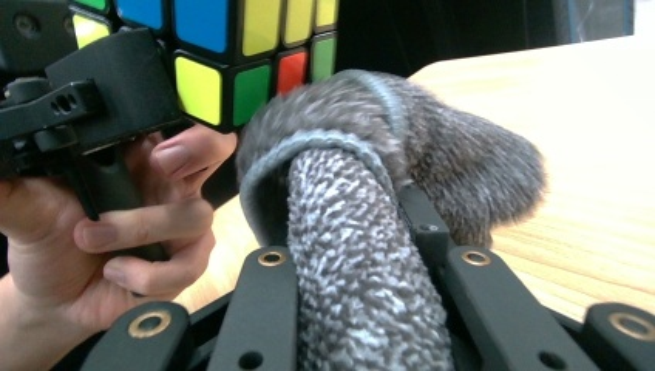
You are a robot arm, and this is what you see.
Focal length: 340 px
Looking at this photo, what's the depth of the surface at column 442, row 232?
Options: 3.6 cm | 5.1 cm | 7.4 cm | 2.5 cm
7.4 cm

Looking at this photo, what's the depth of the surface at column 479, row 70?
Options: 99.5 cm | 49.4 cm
49.4 cm

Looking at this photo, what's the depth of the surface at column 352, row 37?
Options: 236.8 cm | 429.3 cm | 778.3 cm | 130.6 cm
130.6 cm

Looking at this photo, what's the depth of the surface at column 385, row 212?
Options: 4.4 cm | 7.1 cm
7.1 cm

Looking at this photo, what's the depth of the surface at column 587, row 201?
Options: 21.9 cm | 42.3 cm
21.9 cm

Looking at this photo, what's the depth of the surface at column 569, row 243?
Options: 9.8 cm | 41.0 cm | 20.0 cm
20.0 cm

